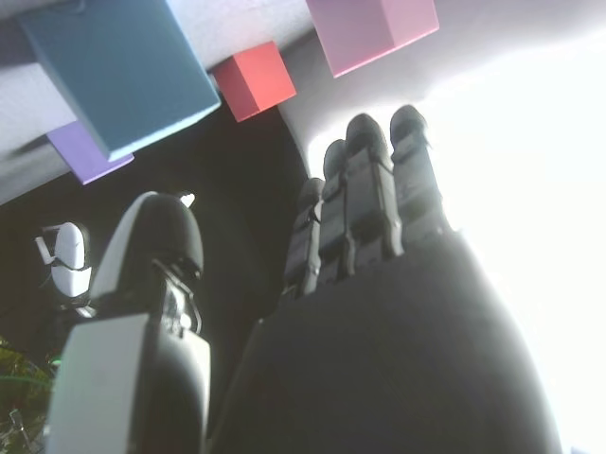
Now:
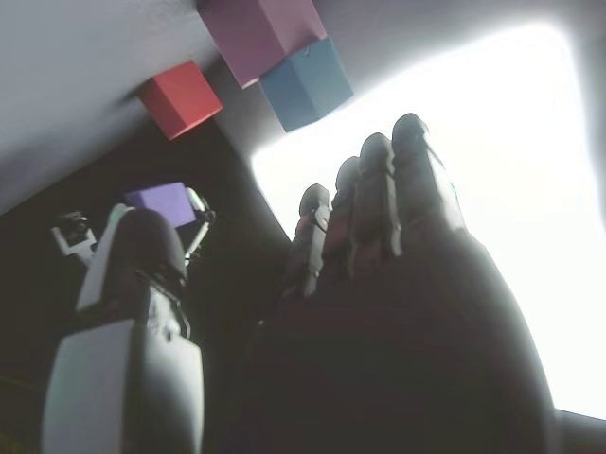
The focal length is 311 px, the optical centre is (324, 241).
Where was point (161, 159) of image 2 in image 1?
[219, 137]
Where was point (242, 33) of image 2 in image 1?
[347, 17]
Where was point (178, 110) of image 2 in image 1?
[253, 92]
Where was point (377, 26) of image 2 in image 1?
[483, 22]
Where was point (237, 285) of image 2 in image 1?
[274, 271]
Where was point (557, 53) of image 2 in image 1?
out of view
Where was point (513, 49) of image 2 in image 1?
out of view
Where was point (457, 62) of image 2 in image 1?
[571, 73]
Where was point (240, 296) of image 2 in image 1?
[276, 283]
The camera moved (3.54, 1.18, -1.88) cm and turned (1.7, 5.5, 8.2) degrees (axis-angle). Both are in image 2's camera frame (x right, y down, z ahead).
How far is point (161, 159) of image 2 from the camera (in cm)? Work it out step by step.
Same point in image 1: (219, 137)
Lens distortion: small
Corrected for the turn = (219, 137) rotated by (-1.7, -5.5, -8.2) degrees = (172, 162)
Parallax in x = 172 − 161 = 11 px
Pixels from centre = 172 − 324 = -152 px
Depth = (focal length × move right − pixels from centre × move ahead) ÷ parallax = (311 × 3.54 − (-152) × (-1.88)) ÷ 11 = (1100.94 − 285.76) ÷ 11 = 815.18 ÷ 11 = 74.1 cm
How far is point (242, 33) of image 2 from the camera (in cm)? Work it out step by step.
Same point in image 1: (347, 17)
Lens distortion: small
Corrected for the turn = (347, 17) rotated by (-1.7, -5.5, -8.2) degrees = (286, 31)
Parallax in x = 286 − 242 = 44 px
Pixels from centre = 286 − 324 = -38 px
Depth = (focal length × move right − pixels from centre × move ahead) ÷ parallax = (311 × 3.54 − (-38) × (-1.88)) ÷ 44 = (1100.94 − 71.44) ÷ 44 = 1029.5 ÷ 44 = 23.4 cm
